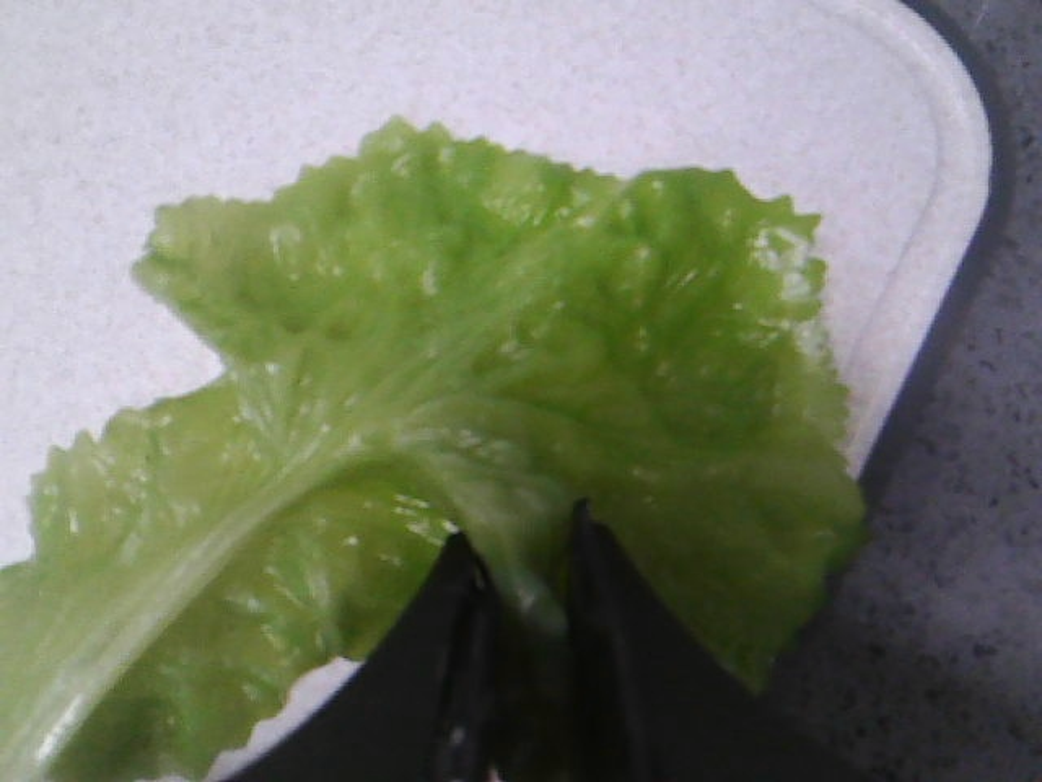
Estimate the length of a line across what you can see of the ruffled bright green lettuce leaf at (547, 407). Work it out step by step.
Actual size: about 13.2 cm
Endpoints: (33, 489), (830, 363)
Size in the image = sqrt((830 - 33)^2 + (489 - 363)^2) = 807 px
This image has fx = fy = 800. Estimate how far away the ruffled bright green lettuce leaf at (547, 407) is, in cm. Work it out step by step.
Distance from the camera = focal length * actual size / size in the image = 800 * 13.2 / 807 = 13.1 cm
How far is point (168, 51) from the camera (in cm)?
15.7
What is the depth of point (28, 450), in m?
0.138
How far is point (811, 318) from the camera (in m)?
0.137
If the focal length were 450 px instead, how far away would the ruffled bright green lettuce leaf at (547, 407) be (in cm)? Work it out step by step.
Distance from the camera = focal length * actual size / size in the image = 450 * 13.2 / 807 = 7.4 cm
